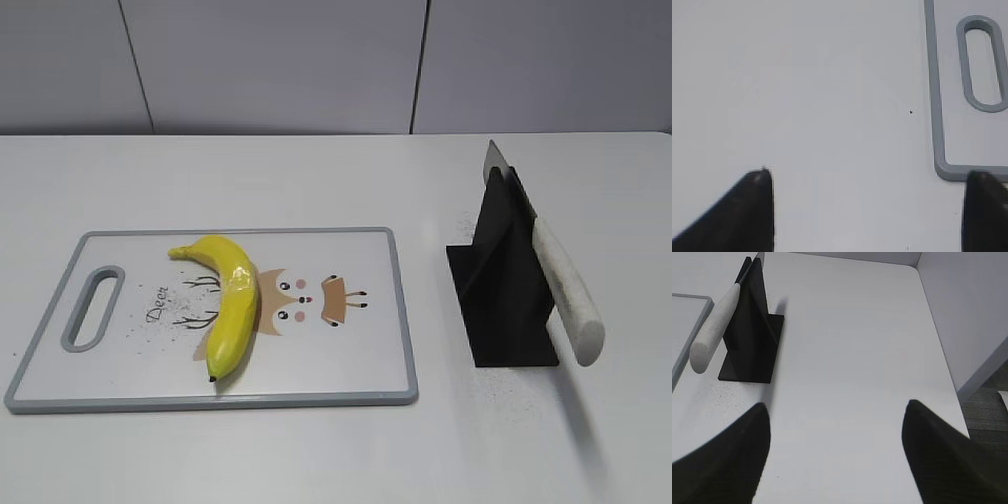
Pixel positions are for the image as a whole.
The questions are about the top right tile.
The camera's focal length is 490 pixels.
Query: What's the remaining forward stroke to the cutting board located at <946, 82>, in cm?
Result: about 29.4 cm
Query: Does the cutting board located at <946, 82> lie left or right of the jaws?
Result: right
